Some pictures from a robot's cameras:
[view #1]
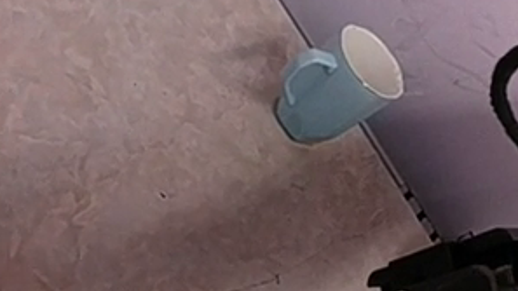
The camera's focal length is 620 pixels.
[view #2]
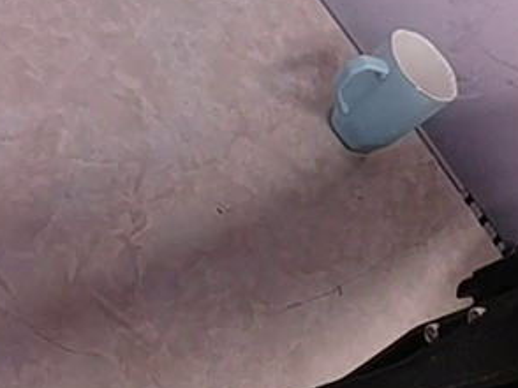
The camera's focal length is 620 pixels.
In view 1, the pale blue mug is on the right.
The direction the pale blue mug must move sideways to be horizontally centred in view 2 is left.
